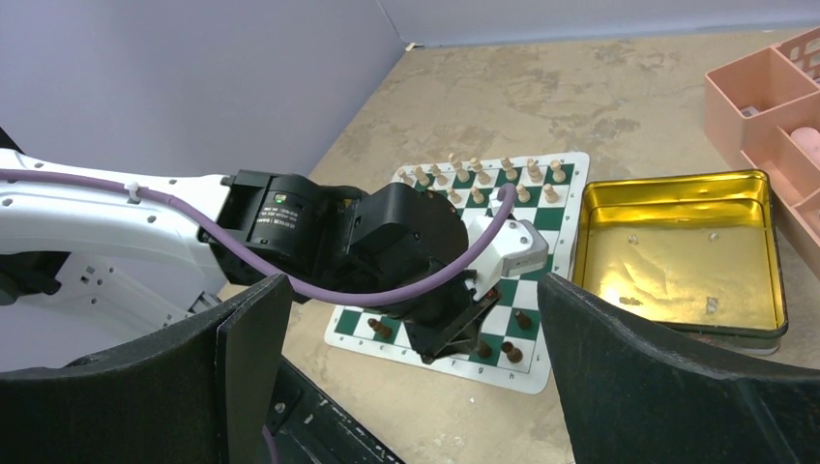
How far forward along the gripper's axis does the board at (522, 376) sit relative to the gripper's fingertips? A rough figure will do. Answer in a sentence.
Depth-wise, along the approach, the board at (522, 376) lies in front of the fingers by 9 cm.
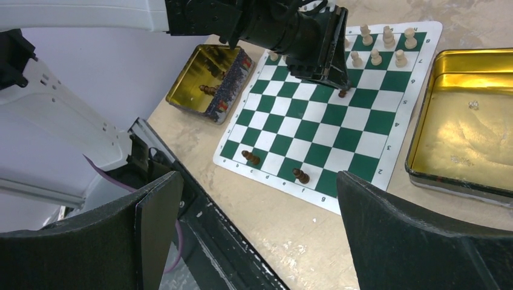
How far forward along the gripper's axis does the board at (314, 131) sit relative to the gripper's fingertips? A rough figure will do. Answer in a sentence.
Depth-wise, along the approach, the board at (314, 131) lies in front of the fingers by 22 cm.
